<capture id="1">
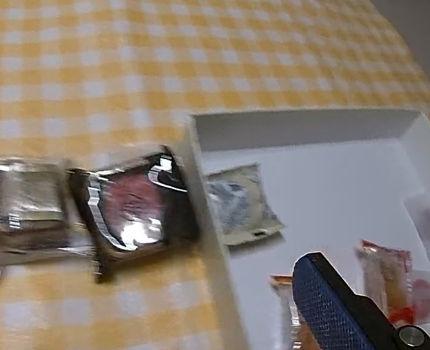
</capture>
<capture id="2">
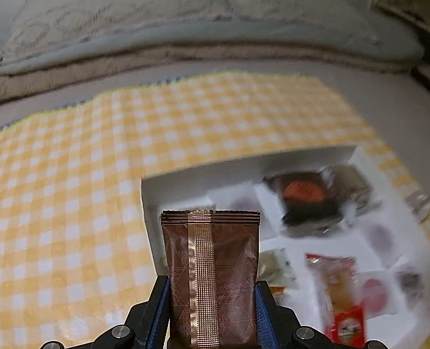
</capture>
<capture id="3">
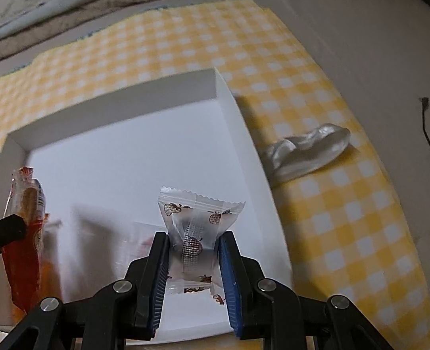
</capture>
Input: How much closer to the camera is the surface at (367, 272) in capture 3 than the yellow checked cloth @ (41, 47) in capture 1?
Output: 14.4 cm
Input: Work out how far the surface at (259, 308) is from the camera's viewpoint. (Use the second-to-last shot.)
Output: 8.9 cm
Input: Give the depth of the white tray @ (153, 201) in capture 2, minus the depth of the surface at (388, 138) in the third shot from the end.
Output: -12.9 cm
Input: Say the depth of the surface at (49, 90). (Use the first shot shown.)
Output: 31.2 cm
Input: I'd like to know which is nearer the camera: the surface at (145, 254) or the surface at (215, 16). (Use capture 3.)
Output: the surface at (145, 254)
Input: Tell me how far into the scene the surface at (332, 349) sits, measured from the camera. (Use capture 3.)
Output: 5.0 cm
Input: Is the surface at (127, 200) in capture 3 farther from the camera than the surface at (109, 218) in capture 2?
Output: no
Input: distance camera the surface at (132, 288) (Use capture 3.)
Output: 7.1 cm
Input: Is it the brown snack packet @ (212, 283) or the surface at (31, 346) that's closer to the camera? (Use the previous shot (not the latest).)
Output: the brown snack packet @ (212, 283)
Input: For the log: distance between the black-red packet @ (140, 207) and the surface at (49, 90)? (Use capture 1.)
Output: 14.6 cm
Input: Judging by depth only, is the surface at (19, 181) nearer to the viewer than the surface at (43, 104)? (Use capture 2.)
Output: yes
